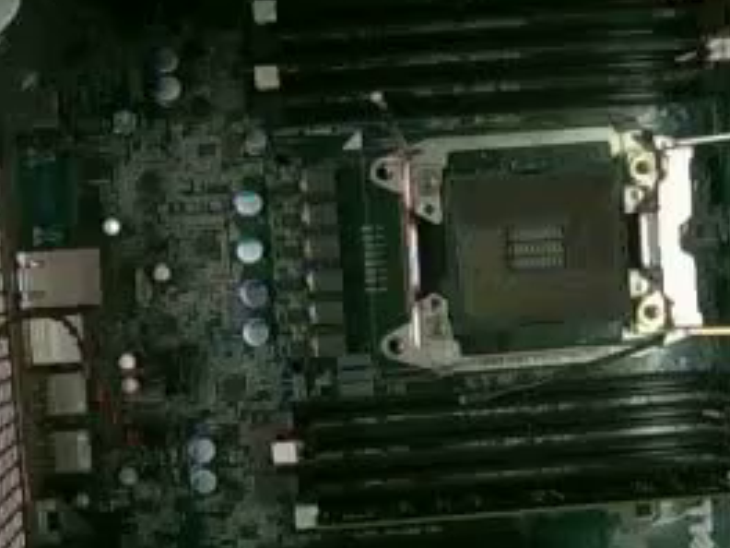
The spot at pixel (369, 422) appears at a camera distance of 35.0 cm.
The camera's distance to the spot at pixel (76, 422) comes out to 32.7 cm.
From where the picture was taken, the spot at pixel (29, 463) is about 31.3 cm away.
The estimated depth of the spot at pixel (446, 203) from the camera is 35.3 cm.
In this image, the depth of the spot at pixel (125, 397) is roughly 34.1 cm.
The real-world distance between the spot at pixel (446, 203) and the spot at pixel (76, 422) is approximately 13.5 cm.
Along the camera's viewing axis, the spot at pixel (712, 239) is 36.7 cm out.
